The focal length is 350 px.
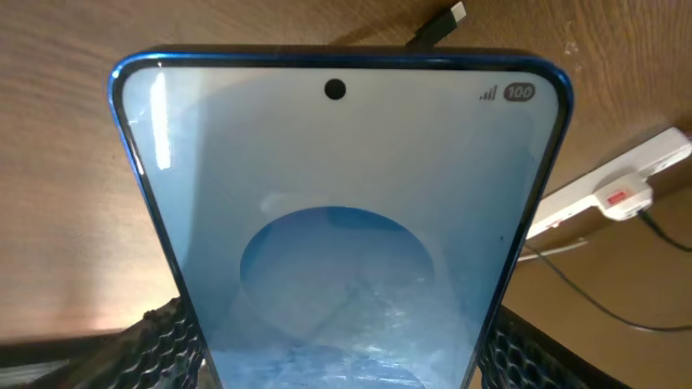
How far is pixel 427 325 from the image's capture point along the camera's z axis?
3.38 inches

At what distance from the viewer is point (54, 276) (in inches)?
9.87

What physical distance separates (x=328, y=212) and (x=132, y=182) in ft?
0.567

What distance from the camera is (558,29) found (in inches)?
7.95

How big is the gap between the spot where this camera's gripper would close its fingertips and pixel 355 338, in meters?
0.007

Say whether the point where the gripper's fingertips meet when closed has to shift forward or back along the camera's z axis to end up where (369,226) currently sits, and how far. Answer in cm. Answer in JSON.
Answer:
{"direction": "back", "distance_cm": 2.4}

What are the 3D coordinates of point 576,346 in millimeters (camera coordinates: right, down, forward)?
(476, 313, 718)

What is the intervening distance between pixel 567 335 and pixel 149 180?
88.8 centimetres

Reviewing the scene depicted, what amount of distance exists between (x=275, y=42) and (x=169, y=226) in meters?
0.109

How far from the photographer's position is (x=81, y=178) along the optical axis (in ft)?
0.599

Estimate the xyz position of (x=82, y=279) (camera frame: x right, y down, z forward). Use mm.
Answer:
(-203, 65, 266)

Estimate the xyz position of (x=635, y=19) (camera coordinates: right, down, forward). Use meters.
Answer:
(0.179, -0.109, 0.216)

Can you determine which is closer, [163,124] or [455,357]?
[163,124]

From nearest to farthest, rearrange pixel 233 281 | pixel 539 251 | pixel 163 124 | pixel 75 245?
1. pixel 163 124
2. pixel 233 281
3. pixel 75 245
4. pixel 539 251

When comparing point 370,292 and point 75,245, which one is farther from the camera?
point 75,245

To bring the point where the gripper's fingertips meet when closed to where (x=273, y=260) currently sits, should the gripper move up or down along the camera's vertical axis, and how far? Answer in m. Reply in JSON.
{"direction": "up", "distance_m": 0.019}

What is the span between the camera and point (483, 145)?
2.36 inches

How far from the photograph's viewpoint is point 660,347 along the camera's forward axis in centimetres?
63.5

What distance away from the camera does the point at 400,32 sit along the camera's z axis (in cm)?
17.0

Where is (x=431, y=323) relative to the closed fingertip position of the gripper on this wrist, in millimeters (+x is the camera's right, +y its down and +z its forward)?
(22, -2, -10)

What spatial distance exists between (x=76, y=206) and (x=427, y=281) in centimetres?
21.1

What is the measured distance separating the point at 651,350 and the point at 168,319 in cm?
86.2

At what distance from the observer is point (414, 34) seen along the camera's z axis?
17.3cm

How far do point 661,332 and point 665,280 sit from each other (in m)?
0.095

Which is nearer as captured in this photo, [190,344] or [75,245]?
[190,344]

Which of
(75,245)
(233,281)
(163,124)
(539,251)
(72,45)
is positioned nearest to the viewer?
(163,124)

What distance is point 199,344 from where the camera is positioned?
0.309 feet
